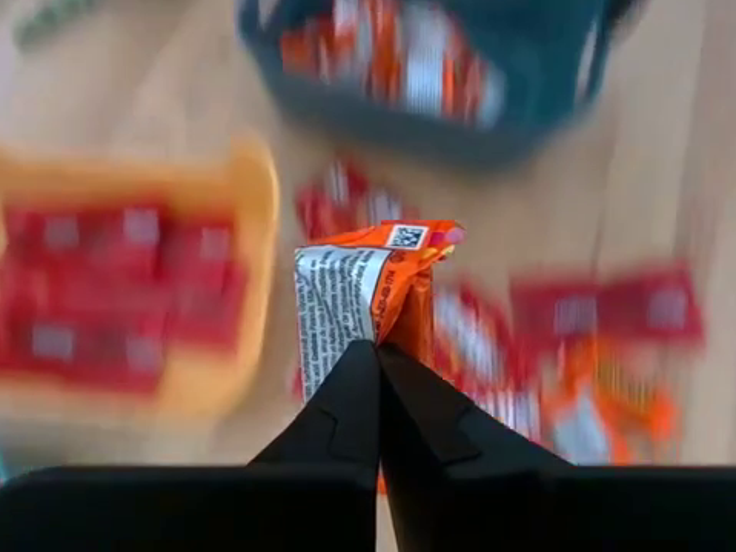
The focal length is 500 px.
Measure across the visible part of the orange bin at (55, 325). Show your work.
Physical size ~ 15.1 cm
Edge pixels: (52, 417), (63, 160)
Size in pixels = sqrt((63 - 52)**2 + (417 - 160)**2) = 257 px
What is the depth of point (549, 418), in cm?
27.2
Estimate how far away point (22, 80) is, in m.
0.360
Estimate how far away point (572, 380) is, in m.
0.283
